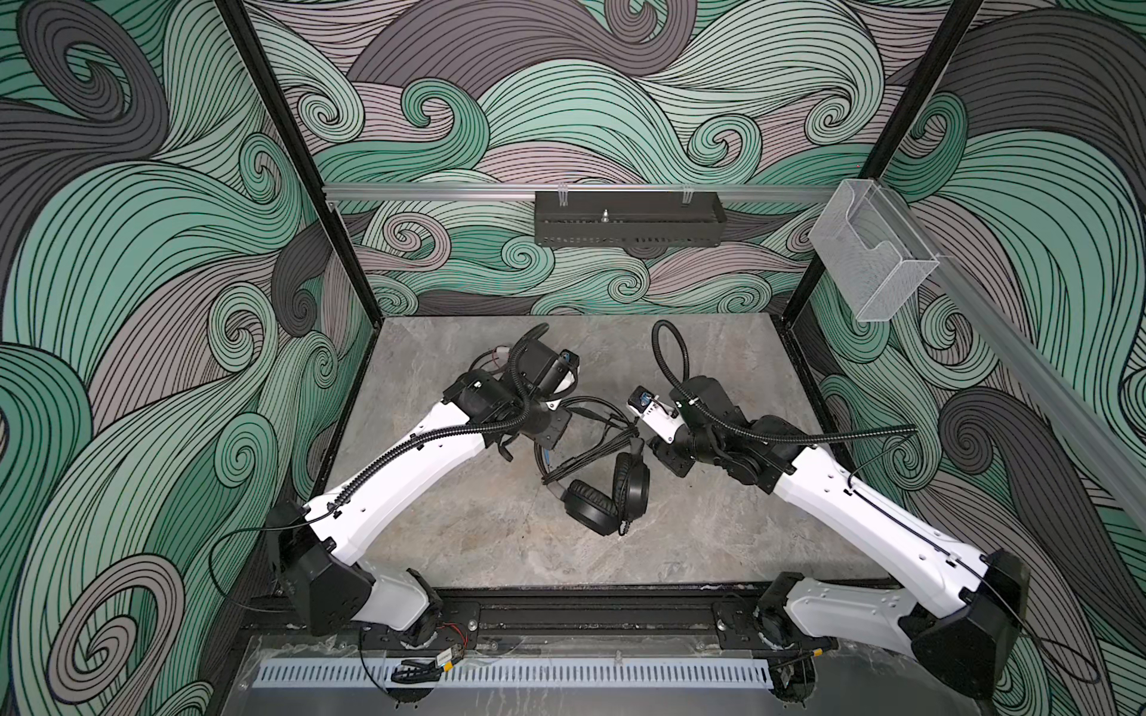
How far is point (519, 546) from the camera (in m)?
0.840
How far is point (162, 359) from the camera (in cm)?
61.0
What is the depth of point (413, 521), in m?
0.873
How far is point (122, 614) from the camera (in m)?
0.554
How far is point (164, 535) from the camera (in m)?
0.613
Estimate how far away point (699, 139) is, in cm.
91.6
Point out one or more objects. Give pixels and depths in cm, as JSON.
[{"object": "white slotted cable duct", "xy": [268, 673], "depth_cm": 70.6}, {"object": "black base mounting rail", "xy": [587, 629], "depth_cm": 76.1}]
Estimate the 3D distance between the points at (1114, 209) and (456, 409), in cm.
84.5
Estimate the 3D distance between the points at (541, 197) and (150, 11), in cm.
65.2
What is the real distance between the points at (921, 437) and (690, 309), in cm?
61.8
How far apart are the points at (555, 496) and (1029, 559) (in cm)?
70.5
